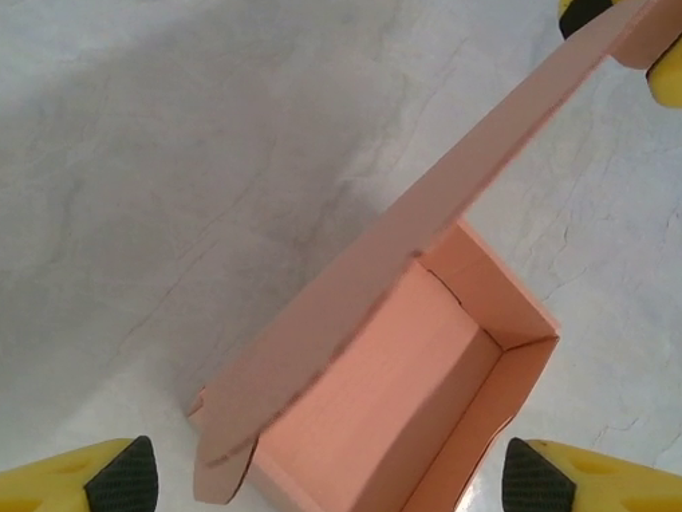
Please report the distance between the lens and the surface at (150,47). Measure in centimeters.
27.7
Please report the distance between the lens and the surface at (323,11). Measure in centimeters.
34.2
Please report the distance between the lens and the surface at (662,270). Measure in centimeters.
38.5
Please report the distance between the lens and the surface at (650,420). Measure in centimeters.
32.3
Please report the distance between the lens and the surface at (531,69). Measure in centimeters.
41.2
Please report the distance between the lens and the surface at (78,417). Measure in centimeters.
19.9
